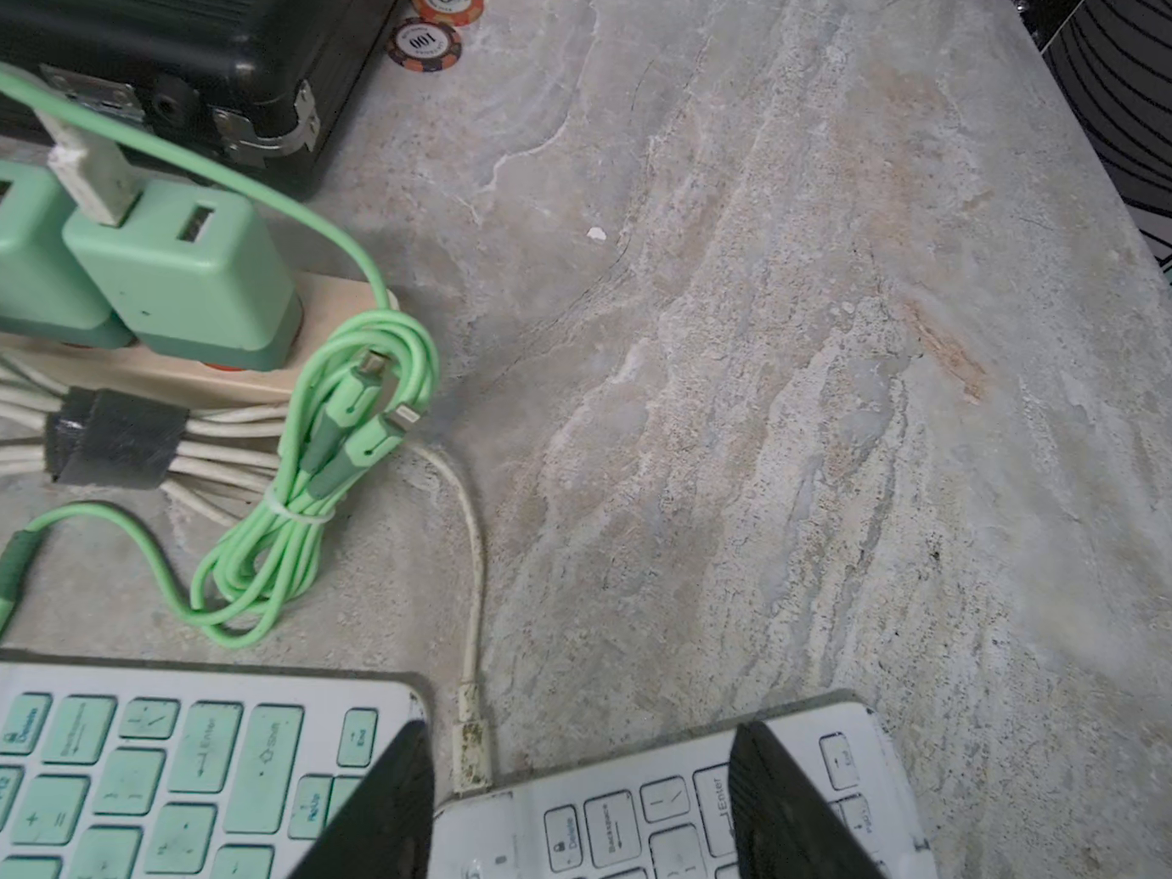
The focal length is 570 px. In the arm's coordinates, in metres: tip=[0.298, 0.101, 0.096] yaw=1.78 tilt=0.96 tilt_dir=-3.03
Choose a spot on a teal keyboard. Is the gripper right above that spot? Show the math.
Teal keyboard: pixel (47, 805)
Where the gripper would land: (538, 758)
Error right in the picture ≈ -0.130 m
Error up in the picture ≈ -0.012 m
Picture right, in the arm's axes = (cos(yaw), sin(yaw)) = (cos(1.78), sin(1.78)) = (-0.208, 0.978)
Picture up, in the arm's axes = (-sin(yaw), cos(yaw)) = (-0.978, -0.208)
Move = error right × picture right + error up × picture up = -0.130 × (-0.208, 0.978) + (-0.012) × (-0.978, -0.208) = (0.039, -0.125) m
New position = tip + move = (0.298, 0.101) + (0.039, -0.125) = (0.337, -0.024) m
Distance to move = √(0.039² + (-0.125)²) = 0.131 m
Lined up (within 0.02 m)? 0.131 ≥ 0.02, so no
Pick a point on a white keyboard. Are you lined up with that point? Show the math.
White keyboard: pixel (591, 854)
Where the gripper would land: (538, 758)
Error right in the picture ≈ 0.015 m
Error up in the picture ≈ -0.024 m
Picture right, in the arm's axes = (cos(yaw), sin(yaw)) = (cos(1.78), sin(1.78)) = (-0.208, 0.978)
Picture up, in the arm's axes = (-sin(yaw), cos(yaw)) = (-0.978, -0.208)
Move = error right × picture right + error up × picture up = 0.015 × (-0.208, 0.978) + (-0.024) × (-0.978, -0.208) = (0.020, 0.020) m
New position = tip + move = (0.298, 0.101) + (0.020, 0.020) = (0.318, 0.121) m
Distance to move = √(0.020² + 0.020²) = 0.028 m
Lined up (within 0.02 m)? 0.028 ≥ 0.02, so no
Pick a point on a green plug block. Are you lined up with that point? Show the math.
Green plug block: pixel (189, 271)
Where the gripper would land: (538, 758)
Error right in the picture ≈ -0.101 m
Error up in the picture ≈ 0.103 m
Picture right, in the arm's axes = (cos(yaw), sin(yaw)) = (cos(1.78), sin(1.78)) = (-0.208, 0.978)
Picture up, in the arm's axes = (-sin(yaw), cos(yaw)) = (-0.978, -0.208)
Move = error right × picture right + error up × picture up = -0.101 × (-0.208, 0.978) + 0.103 × (-0.978, -0.208) = (-0.080, -0.120) m
New position = tip + move = (0.298, 0.101) + (-0.080, -0.120) = (0.218, -0.019) m
Distance to move = √((-0.080)² + (-0.120)²) = 0.144 m
Lined up (within 0.02 m)? 0.144 ≥ 0.02, so no
